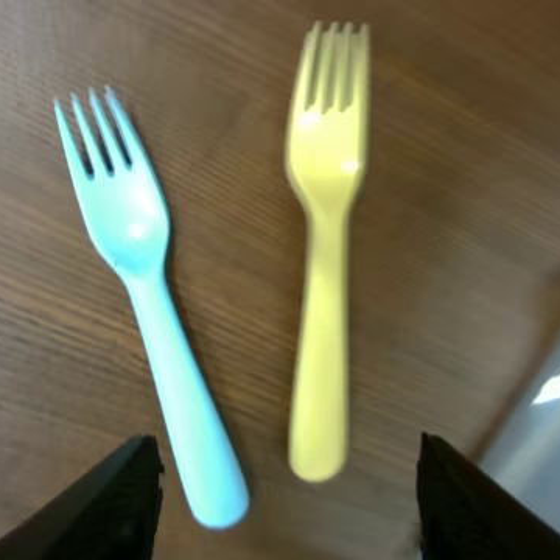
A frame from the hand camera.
### Would you say the yellow fork is left or right of the gripper?
right

### Distance the end effector must still advance to draw even with the yellow fork in cm? Leave out the unit.
10.8

### In the wrist camera image, does the gripper need to move up or down to point straight at the yellow fork?
up

